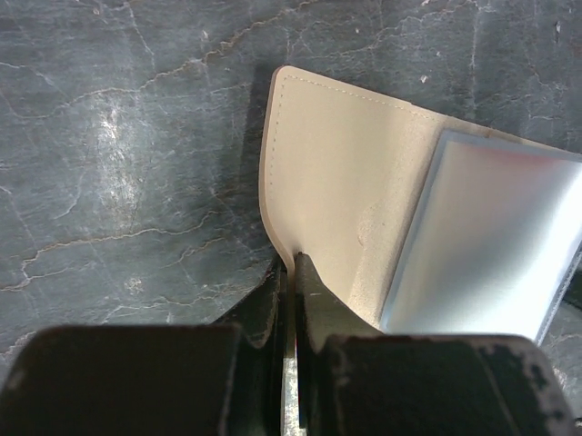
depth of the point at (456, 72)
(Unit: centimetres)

14.5

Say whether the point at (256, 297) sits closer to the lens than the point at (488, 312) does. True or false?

True

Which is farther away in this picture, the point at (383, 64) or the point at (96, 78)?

point at (383, 64)

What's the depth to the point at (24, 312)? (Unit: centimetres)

13.3

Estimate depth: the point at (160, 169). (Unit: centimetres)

12.9

